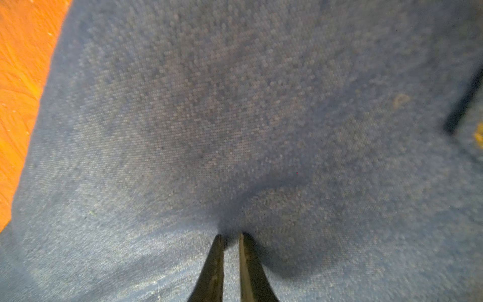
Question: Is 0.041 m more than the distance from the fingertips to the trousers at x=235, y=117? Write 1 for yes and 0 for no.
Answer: 0

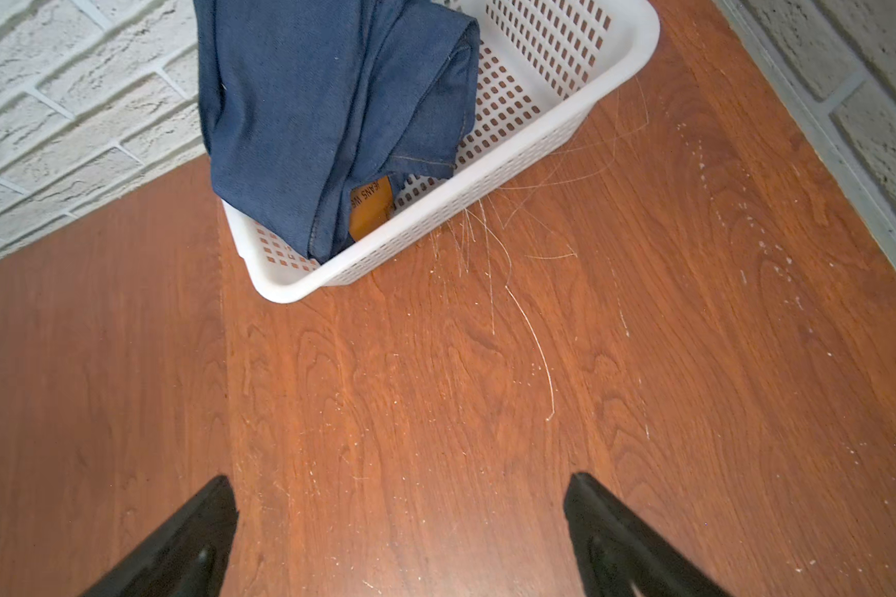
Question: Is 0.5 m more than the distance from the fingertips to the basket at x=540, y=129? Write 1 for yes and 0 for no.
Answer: 1

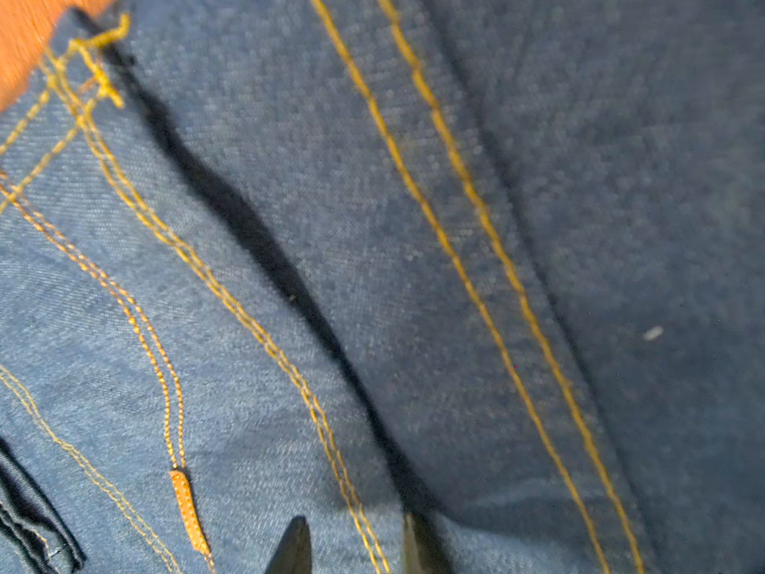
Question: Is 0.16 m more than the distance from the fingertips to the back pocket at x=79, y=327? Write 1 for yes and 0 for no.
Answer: 1

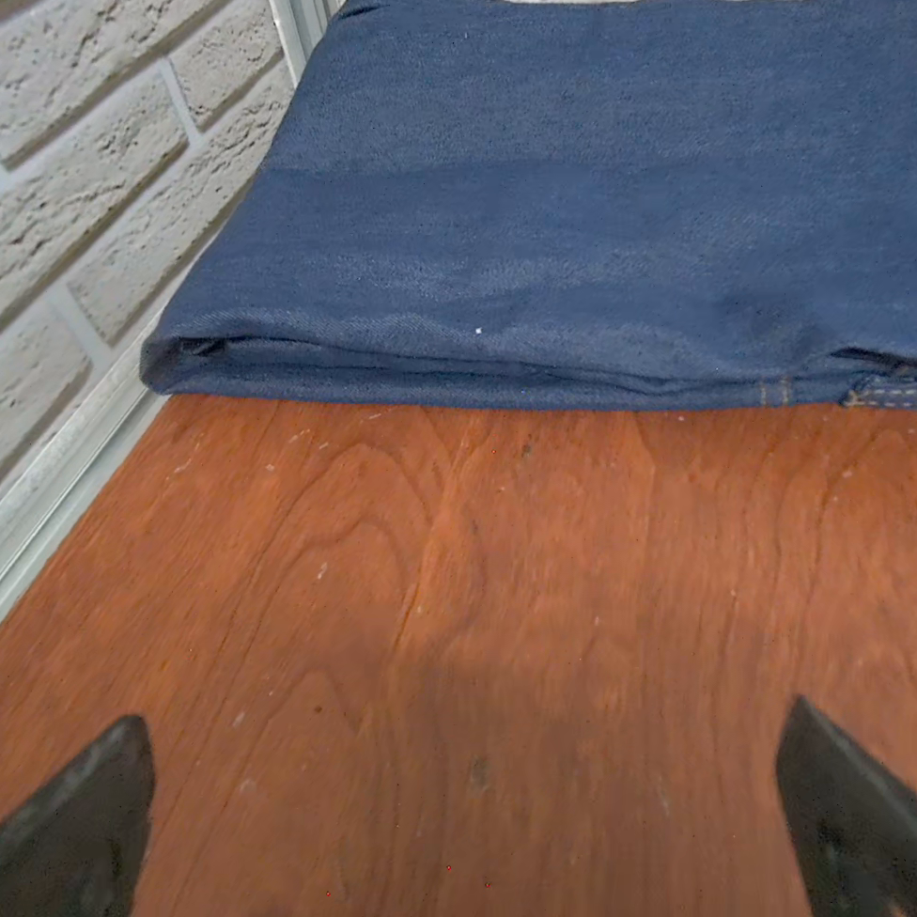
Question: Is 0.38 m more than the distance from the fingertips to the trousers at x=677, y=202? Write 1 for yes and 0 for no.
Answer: 1

